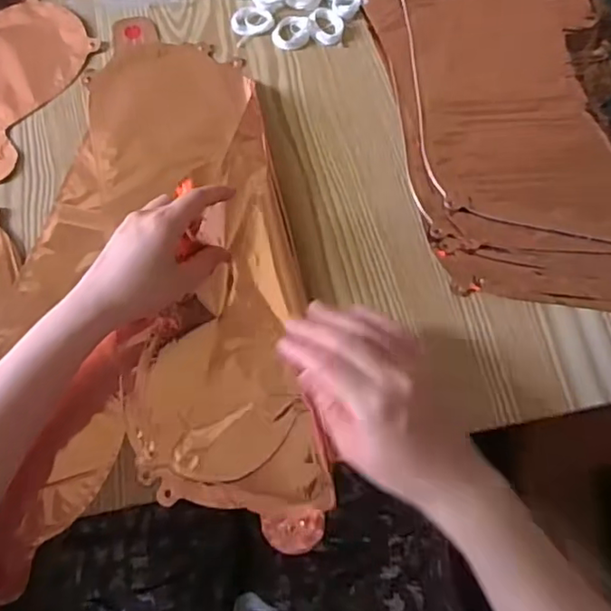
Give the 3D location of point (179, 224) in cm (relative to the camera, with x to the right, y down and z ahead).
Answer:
(-8.6, -5.5, 39.2)

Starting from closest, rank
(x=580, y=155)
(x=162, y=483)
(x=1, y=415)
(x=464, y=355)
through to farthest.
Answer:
(x=1, y=415) < (x=162, y=483) < (x=464, y=355) < (x=580, y=155)

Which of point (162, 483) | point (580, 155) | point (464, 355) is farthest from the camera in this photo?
point (580, 155)

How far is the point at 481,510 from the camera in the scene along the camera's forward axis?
0.376 metres

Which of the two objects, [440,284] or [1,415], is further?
[440,284]

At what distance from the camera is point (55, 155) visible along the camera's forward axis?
1.558ft

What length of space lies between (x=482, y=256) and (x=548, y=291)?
53 mm

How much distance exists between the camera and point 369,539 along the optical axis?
51.9 cm

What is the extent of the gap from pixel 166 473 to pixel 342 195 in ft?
0.812

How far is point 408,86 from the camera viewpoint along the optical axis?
0.508 meters

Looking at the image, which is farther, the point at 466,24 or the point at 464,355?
the point at 466,24

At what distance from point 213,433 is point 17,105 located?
333mm

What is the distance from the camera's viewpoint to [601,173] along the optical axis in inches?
19.46

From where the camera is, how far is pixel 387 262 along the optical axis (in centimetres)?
46.5

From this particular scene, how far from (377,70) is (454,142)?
9.7 cm

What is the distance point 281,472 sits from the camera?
16.48 inches

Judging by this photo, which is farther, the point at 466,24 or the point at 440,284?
the point at 466,24

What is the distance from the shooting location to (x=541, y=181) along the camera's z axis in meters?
0.482

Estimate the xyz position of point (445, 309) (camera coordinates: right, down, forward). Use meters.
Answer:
(0.101, 0.000, 0.456)

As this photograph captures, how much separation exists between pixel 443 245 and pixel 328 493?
19.9 centimetres

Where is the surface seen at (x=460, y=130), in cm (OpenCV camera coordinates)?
(12.6, -14.5, 49.2)

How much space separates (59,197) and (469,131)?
341 millimetres

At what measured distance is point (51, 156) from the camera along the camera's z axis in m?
0.474
